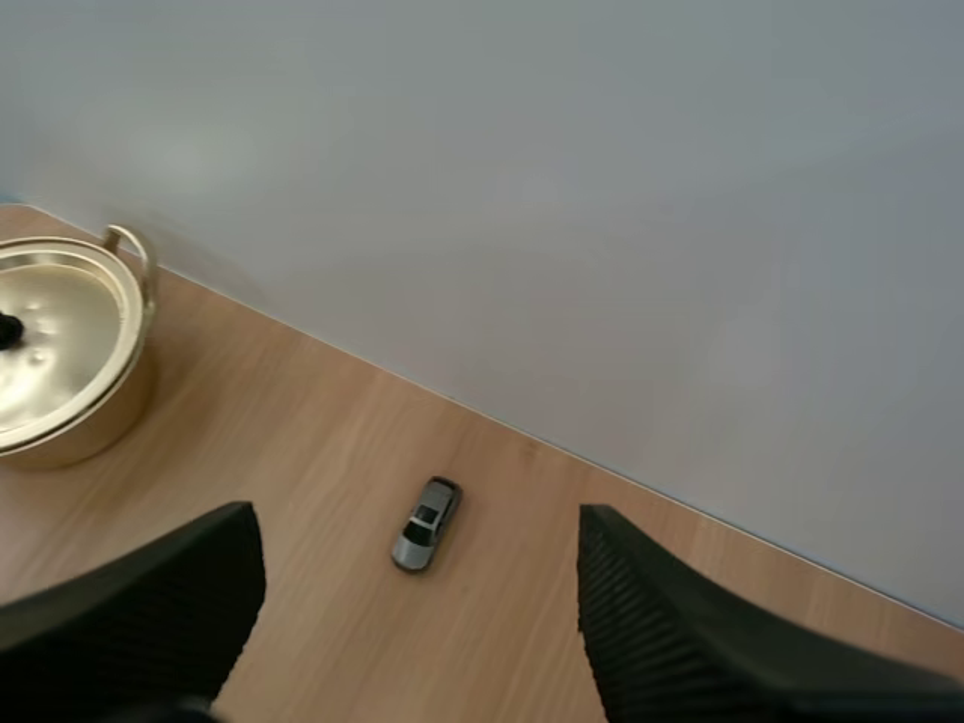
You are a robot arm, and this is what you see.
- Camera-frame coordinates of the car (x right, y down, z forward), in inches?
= (-1.9, 4.7, 15.1)
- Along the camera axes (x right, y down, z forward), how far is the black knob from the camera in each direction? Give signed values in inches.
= (-12.1, -1.0, 14.7)
